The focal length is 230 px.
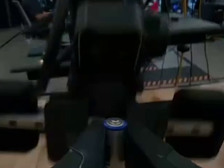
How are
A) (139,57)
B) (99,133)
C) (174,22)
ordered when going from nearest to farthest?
(99,133), (139,57), (174,22)

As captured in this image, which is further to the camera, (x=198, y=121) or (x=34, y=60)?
(x=34, y=60)

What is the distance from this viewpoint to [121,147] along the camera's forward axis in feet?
0.31

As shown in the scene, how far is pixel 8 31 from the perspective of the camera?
5471 mm

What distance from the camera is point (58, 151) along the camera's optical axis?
0.524 ft

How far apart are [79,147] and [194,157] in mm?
145

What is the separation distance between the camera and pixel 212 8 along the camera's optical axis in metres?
4.47

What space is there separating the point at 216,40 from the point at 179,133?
4.60 meters

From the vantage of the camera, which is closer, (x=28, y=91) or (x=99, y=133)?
(x=99, y=133)

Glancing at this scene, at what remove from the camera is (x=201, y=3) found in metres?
4.52

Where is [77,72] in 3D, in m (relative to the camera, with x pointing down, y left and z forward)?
(-0.009, 0.027, 0.178)

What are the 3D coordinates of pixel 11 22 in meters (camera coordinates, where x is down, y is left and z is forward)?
(-1.524, 2.486, 5.575)

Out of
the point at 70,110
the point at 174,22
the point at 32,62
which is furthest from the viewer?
the point at 174,22

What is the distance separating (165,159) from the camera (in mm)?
68

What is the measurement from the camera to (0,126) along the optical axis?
0.17m

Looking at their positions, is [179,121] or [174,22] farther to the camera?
[174,22]

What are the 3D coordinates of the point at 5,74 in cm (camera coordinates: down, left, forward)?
(-12.6, 144.5, 302.5)

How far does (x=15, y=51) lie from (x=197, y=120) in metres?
4.35

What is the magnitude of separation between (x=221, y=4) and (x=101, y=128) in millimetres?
4946

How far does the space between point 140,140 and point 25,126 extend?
0.12m

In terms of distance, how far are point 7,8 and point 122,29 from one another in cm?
614.3

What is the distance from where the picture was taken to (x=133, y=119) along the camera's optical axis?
6.13 inches

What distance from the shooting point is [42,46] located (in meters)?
1.08
